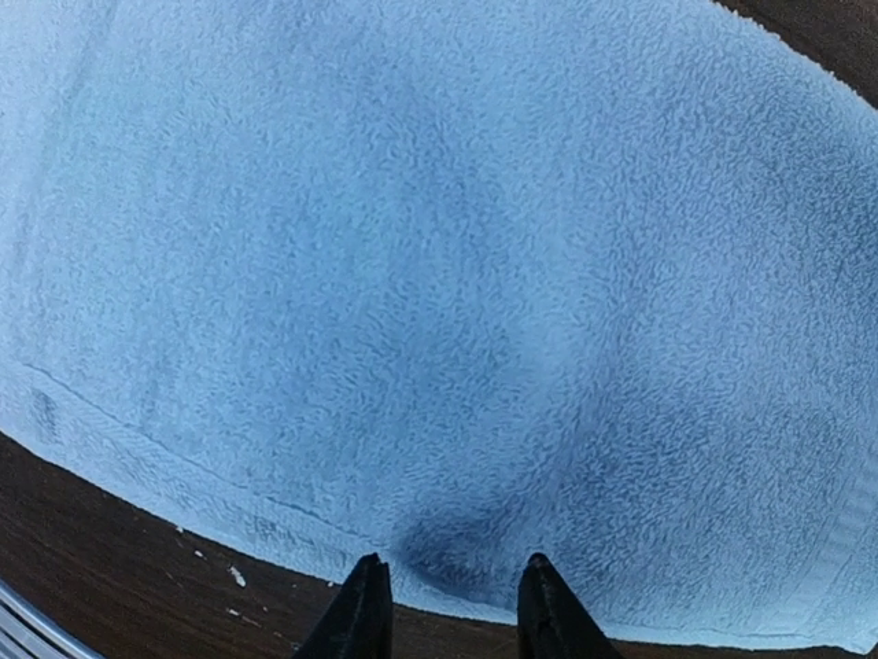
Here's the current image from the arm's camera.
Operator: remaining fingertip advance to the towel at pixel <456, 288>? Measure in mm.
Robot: 33
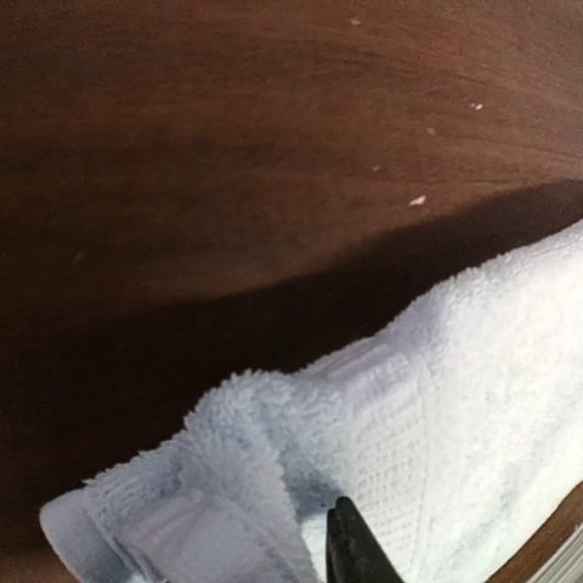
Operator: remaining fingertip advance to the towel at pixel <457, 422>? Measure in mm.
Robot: 27
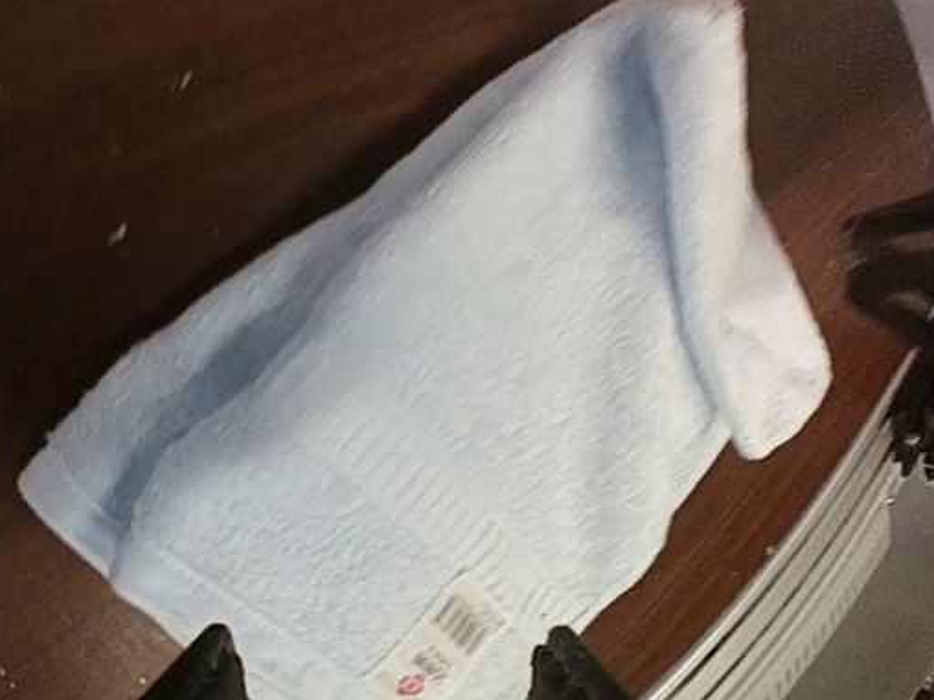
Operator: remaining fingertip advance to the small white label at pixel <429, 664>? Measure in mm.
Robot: 59
